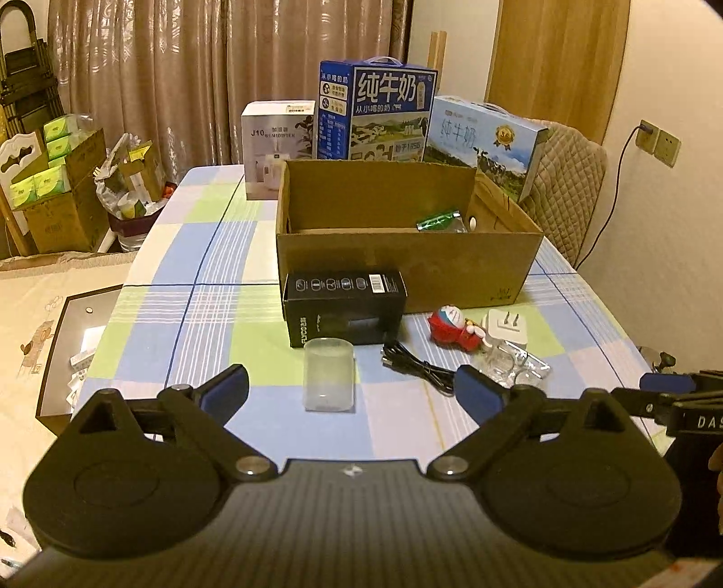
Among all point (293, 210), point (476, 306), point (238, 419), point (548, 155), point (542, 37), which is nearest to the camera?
point (238, 419)

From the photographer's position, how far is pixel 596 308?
0.47 m

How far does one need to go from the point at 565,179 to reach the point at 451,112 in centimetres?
46.2

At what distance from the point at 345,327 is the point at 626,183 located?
40.74 inches

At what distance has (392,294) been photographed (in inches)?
13.95

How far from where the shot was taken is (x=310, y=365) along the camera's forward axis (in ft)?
1.20

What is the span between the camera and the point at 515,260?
406 mm

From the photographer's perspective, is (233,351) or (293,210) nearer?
(233,351)

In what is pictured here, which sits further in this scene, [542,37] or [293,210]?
[542,37]

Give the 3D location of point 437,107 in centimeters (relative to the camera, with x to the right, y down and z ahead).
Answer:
(20.3, -43.0, 71.3)

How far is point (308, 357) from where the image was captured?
14.66 inches

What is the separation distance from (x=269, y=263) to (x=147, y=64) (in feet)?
4.88

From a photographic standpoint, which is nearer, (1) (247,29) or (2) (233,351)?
(2) (233,351)

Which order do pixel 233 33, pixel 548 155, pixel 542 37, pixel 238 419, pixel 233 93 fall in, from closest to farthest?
pixel 238 419, pixel 542 37, pixel 548 155, pixel 233 33, pixel 233 93

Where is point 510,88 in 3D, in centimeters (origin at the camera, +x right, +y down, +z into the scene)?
(42.6, -53.6, 72.4)

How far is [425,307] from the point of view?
0.44 metres

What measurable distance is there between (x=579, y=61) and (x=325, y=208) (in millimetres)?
900

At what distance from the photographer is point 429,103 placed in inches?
23.86

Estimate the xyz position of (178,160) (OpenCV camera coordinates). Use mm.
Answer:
(-904, -658, 1502)

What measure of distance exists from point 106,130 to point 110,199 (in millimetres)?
741

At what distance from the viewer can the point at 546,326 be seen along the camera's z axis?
0.44m

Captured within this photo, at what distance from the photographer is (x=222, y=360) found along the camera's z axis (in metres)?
0.36

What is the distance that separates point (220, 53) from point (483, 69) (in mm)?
1139
